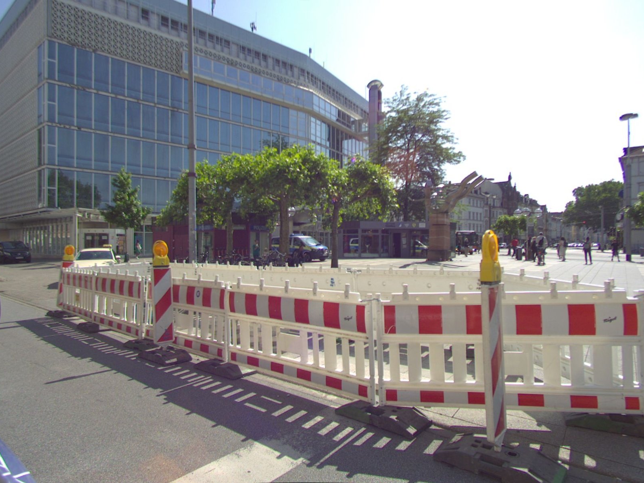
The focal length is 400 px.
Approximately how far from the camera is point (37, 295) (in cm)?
1378

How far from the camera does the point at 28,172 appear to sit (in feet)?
139

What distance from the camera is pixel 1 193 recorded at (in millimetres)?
49707

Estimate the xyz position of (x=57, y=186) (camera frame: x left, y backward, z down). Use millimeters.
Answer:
(26675, -39611, -5412)

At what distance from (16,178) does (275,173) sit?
45781 mm

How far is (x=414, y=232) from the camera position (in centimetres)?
3669

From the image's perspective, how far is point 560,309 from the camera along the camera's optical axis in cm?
345

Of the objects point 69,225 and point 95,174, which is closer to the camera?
point 69,225

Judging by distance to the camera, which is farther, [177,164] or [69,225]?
[177,164]

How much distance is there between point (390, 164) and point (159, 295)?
5175 cm

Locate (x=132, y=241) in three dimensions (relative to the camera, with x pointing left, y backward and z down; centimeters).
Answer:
(1852, -3866, 1)

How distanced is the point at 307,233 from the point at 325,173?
4292 cm

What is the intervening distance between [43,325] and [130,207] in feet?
78.1

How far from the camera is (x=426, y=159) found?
51.8 m

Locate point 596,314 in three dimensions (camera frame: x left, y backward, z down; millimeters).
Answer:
(-2253, -3383, 579)

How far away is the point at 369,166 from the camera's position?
20296 mm

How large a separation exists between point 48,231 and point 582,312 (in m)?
49.1

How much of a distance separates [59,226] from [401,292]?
42.7 meters

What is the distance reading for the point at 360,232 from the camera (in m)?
34.4

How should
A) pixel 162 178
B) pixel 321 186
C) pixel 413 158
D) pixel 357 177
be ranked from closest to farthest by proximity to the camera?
pixel 321 186 < pixel 357 177 < pixel 162 178 < pixel 413 158

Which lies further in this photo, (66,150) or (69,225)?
(66,150)

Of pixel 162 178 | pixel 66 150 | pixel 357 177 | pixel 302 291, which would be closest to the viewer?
pixel 302 291

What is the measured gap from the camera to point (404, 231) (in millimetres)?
36163
